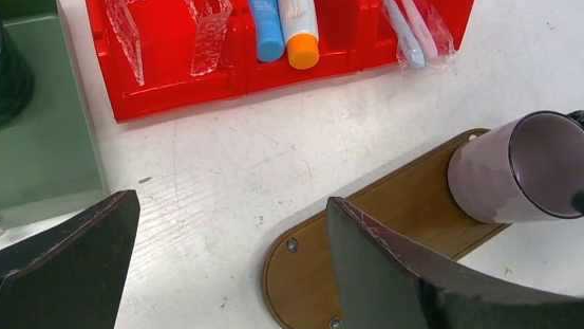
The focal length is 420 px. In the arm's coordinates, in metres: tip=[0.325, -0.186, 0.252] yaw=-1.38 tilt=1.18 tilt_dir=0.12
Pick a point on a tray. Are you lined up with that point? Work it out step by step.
Tray: pixel (26, 171)
Spot straight below the gripper: (191, 248)
Offset right in the image ≈ -0.148 m
Offset up in the image ≈ 0.060 m
Image right, in the arm's axes = (cos(yaw), sin(yaw)) = (cos(-1.38), sin(-1.38)) = (0.190, -0.982)
Image up, in the arm's axes = (-sin(yaw), cos(yaw)) = (0.982, 0.190)
Move = offset right × image right + offset up × image up = -0.148 × (0.190, -0.982) + 0.060 × (0.982, 0.190) = (0.031, 0.157) m
Goal = tip + move = (0.325, -0.186) + (0.031, 0.157) = (0.356, -0.029) m
Length of the move = √(0.031² + 0.157²) = 0.160 m
Lined up (within 0.02 m)? 0.160 ≥ 0.02, so no
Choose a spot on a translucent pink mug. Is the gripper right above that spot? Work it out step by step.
Translucent pink mug: pixel (491, 183)
Spot straight below the gripper: (191, 248)
Offset right in the image ≈ 0.238 m
Offset up in the image ≈ 0.053 m
Image right, in the arm's axes = (cos(yaw), sin(yaw)) = (cos(-1.38), sin(-1.38)) = (0.190, -0.982)
Image up, in the arm's axes = (-sin(yaw), cos(yaw)) = (0.982, 0.190)
Move = offset right × image right + offset up × image up = 0.238 × (0.190, -0.982) + 0.053 × (0.982, 0.190) = (0.097, -0.224) m
Goal = tip + move = (0.325, -0.186) + (0.097, -0.224) = (0.422, -0.410) m
Length of the move = √(0.097² + (-0.224)²) = 0.244 m
Lined up (within 0.02 m)? 0.244 ≥ 0.02, so no
